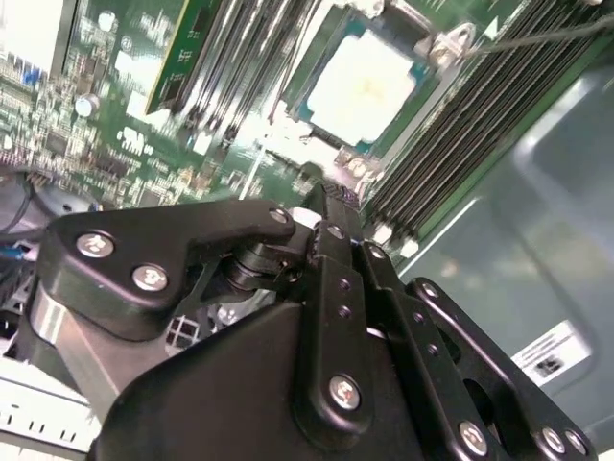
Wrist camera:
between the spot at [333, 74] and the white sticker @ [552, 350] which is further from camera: the spot at [333, 74]
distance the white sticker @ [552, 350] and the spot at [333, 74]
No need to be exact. 151 mm
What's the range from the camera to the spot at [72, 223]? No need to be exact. 70 mm
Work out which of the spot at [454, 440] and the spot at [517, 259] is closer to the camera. the spot at [454, 440]
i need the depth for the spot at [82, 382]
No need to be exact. 65 mm
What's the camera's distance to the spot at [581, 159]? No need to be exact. 174 mm
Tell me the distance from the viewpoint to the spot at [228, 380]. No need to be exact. 62 mm
